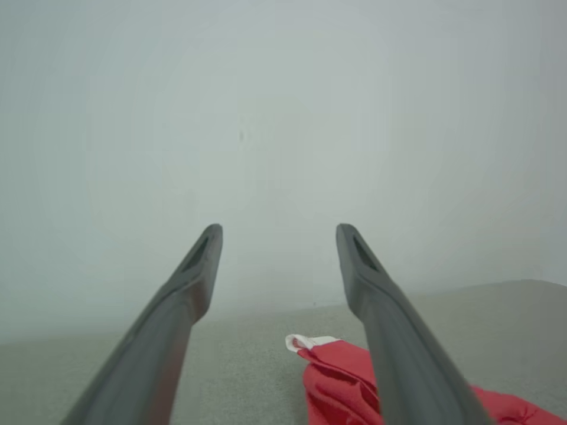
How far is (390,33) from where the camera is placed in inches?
19.23

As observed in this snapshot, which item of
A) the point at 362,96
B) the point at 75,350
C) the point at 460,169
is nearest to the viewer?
the point at 75,350

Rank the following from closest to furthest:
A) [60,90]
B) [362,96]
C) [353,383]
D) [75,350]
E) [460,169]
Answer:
[353,383] < [75,350] < [60,90] < [362,96] < [460,169]

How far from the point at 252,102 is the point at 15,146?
34.1 centimetres

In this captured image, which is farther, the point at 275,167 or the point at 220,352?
the point at 275,167

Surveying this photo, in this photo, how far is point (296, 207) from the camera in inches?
20.23

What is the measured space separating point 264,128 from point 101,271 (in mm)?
345

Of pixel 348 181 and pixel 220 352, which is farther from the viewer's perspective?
pixel 348 181

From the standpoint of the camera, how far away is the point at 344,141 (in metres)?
0.51

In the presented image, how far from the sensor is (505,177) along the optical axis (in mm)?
637

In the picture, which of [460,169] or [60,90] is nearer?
[60,90]

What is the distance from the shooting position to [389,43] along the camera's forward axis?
492 millimetres

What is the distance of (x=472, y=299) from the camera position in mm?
480

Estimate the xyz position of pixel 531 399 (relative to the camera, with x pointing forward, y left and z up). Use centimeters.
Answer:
(27.1, -23.3, -17.7)

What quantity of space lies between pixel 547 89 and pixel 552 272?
469mm

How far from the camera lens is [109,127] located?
1.324ft

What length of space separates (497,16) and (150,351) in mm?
767

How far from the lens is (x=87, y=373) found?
0.27 metres

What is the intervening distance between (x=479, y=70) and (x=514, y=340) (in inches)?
19.12

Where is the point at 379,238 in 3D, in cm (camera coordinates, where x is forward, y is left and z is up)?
(57.9, -18.8, -5.2)

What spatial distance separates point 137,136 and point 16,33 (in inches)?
7.77

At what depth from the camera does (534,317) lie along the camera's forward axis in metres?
0.43

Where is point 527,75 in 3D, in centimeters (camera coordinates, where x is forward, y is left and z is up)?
(59.1, -50.8, 28.5)
